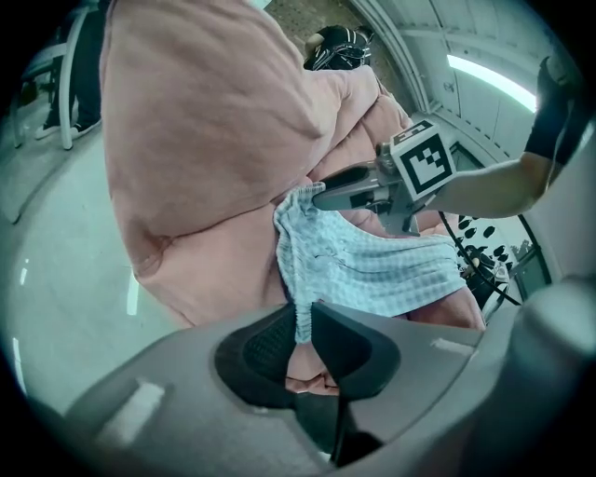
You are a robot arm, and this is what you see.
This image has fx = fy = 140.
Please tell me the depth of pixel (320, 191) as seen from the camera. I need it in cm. The depth is 19.8 centimetres.
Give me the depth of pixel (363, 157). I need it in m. 0.403 metres from the camera.
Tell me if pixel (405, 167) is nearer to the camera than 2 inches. no
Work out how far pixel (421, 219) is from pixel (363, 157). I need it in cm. Roughly 28.0 centimetres in a straight line.
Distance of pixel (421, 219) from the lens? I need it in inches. It's roughly 15.1 inches from the lens.
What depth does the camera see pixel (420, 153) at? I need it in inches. Roughly 4.1 inches from the viewpoint.
